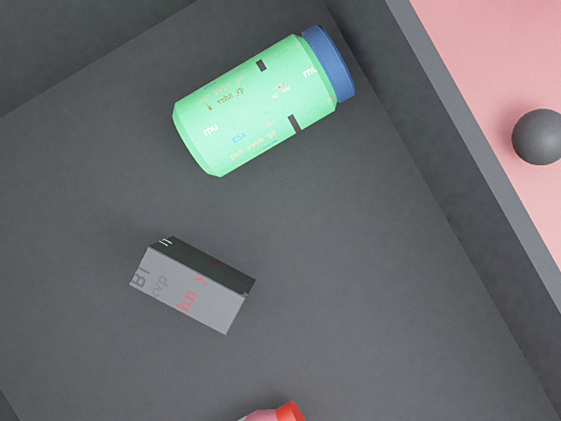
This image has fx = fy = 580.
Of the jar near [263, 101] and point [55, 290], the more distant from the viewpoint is point [55, 290].
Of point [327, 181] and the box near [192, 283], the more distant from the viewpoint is point [327, 181].
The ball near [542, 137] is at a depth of 41 centimetres.
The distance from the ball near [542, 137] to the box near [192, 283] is 27 centimetres.
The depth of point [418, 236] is 46 centimetres.
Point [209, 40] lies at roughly 46 centimetres from the camera.
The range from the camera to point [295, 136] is 46 centimetres.
